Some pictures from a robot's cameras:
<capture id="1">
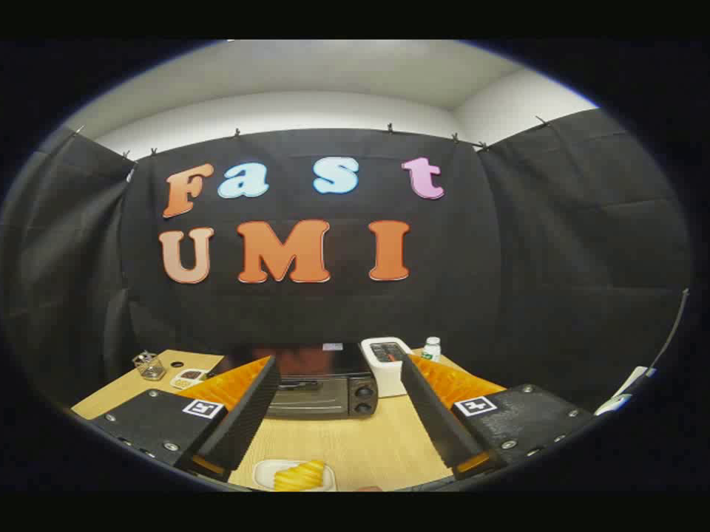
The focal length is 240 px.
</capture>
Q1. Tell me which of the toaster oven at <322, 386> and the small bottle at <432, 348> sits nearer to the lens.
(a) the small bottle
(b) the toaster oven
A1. b

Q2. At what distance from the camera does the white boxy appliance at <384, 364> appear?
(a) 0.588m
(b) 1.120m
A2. a

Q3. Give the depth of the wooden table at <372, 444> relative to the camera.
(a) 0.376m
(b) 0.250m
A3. a

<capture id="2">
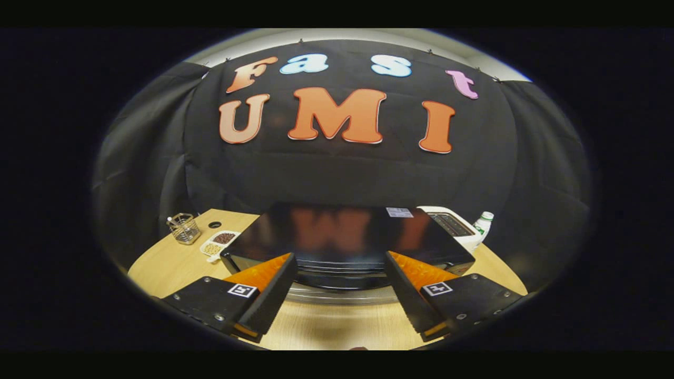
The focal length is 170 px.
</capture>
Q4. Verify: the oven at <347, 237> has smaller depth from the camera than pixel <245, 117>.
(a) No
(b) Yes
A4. b

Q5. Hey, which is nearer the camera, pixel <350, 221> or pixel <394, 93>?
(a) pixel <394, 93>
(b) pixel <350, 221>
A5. b

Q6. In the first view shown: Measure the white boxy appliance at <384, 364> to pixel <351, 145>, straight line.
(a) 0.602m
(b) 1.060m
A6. b

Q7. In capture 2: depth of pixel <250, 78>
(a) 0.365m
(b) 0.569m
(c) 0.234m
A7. b

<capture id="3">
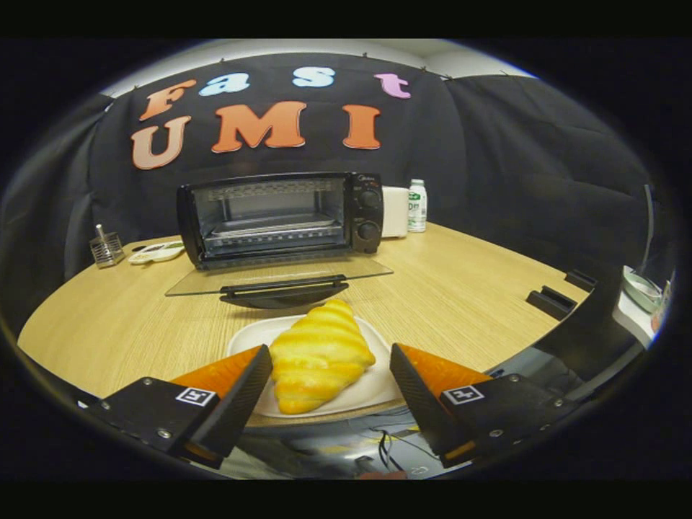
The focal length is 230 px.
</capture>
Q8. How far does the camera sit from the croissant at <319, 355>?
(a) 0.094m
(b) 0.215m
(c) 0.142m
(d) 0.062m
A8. c

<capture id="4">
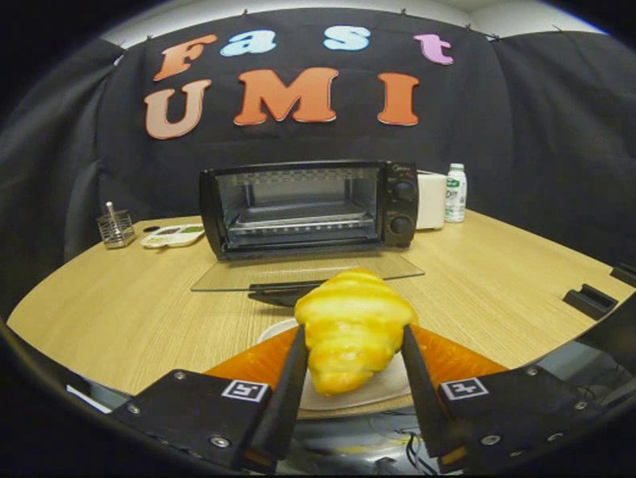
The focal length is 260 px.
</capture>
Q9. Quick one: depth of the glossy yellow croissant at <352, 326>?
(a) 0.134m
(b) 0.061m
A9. a

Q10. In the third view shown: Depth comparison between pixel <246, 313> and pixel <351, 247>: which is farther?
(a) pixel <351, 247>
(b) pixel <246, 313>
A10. a

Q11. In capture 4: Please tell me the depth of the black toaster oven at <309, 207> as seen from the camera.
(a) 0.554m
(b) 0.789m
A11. a

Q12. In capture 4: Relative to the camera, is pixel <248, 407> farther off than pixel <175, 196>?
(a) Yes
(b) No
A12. b

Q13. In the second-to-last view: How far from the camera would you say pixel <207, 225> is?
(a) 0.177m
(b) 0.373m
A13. b

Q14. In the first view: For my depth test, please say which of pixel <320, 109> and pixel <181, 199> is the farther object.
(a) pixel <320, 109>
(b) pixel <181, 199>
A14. a

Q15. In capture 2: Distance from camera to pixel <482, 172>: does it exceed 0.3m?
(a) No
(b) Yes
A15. b

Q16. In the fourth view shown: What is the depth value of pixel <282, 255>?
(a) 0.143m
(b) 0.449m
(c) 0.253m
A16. b

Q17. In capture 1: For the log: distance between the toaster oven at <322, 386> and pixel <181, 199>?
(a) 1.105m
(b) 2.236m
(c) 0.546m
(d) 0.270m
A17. a

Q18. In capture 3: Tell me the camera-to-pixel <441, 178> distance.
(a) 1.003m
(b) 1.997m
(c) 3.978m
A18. a

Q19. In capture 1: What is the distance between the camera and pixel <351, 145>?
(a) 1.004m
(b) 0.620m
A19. a

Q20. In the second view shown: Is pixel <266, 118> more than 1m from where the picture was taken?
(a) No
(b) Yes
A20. a

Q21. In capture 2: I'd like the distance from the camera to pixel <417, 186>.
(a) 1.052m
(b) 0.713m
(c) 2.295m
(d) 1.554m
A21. b

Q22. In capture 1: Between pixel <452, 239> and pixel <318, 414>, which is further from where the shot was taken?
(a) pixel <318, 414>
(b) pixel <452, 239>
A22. b

